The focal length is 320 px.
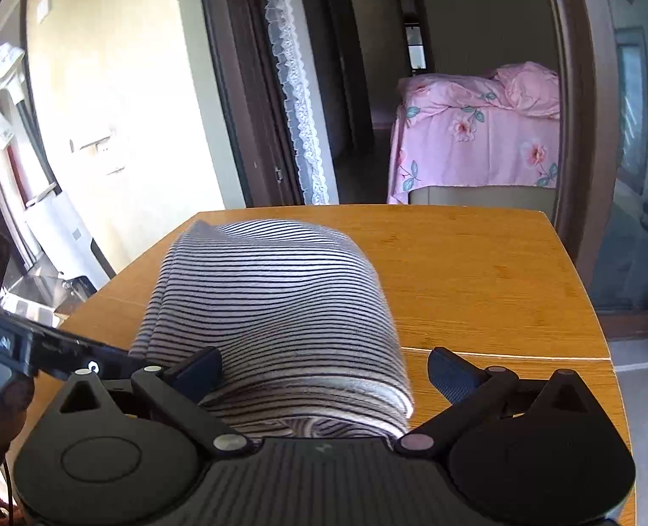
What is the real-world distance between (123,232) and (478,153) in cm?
127.3

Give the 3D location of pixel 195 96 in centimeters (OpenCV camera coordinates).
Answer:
(-26.7, -35.2, 56.5)

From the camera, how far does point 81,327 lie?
1.052 feet

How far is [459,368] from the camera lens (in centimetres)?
9.7

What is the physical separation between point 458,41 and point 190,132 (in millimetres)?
2965

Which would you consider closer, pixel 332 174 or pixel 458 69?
pixel 332 174

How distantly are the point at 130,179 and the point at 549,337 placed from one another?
921 mm

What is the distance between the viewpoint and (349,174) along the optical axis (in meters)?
2.288

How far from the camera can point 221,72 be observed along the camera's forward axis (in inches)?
23.92

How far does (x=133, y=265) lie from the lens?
0.443 metres

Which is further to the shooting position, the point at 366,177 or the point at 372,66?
the point at 372,66

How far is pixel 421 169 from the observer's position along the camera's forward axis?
1.178 meters

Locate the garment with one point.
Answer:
(277, 305)

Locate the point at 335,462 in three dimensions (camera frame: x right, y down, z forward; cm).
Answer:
(0.2, 3.7, 5.1)

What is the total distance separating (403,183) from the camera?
1.213 metres

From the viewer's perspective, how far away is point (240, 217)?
52.0 cm

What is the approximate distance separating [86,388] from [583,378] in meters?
0.278

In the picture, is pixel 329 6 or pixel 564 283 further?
pixel 329 6
